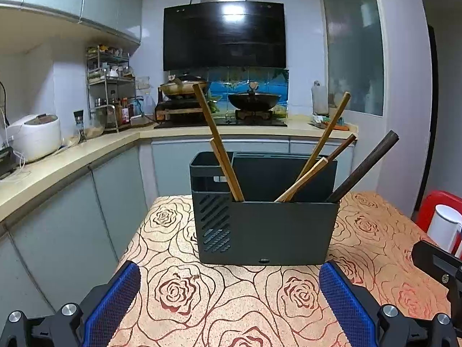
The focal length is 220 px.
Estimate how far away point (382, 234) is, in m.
0.393
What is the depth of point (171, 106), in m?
1.182
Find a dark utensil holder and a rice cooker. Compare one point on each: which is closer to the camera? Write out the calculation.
Dark utensil holder: at (255, 232), depth ≈ 31.5 cm
Rice cooker: at (46, 133), depth ≈ 71.4 cm
Depths: 31.5 < 71.4
Answer: dark utensil holder
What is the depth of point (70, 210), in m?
0.610
